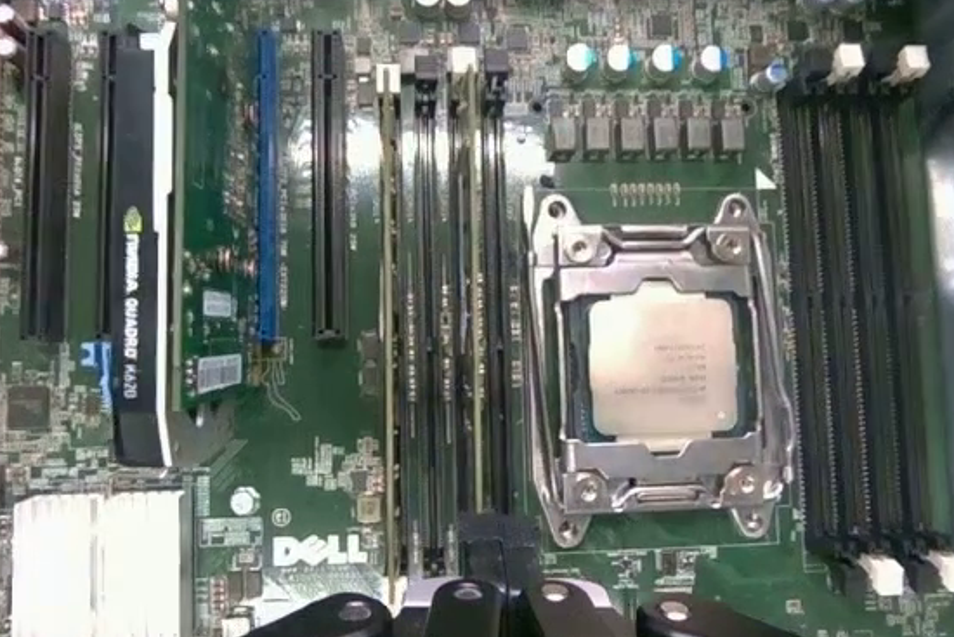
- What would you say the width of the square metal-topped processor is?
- 4.4 centimeters.
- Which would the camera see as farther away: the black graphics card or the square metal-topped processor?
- The square metal-topped processor.
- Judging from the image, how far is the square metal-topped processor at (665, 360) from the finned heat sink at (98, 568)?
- 16.6 centimeters.
